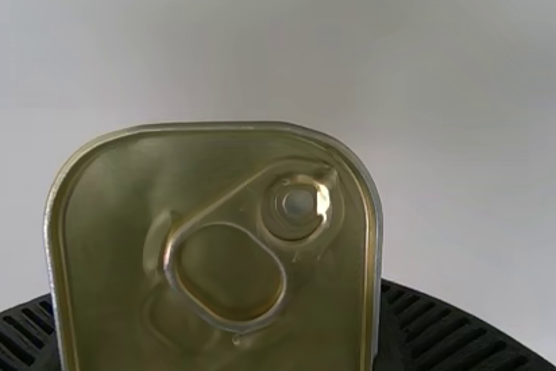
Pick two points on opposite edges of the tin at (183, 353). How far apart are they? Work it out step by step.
Physical size: about 5.3 cm
Edge pixels: (60, 353), (375, 353)
Size in pixels = 375 - 60 = 315 px
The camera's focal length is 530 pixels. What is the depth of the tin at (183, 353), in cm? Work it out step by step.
Distance from the camera = focal length * physical size / size in pixels = 530 * 5.3 / 315 = 8.9 cm
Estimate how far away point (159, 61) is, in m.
0.220
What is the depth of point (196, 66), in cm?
21.8
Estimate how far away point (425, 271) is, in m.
0.210
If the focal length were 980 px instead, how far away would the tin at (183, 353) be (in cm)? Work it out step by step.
Distance from the camera = focal length * physical size / size in pixels = 980 * 5.3 / 315 = 16.5 cm
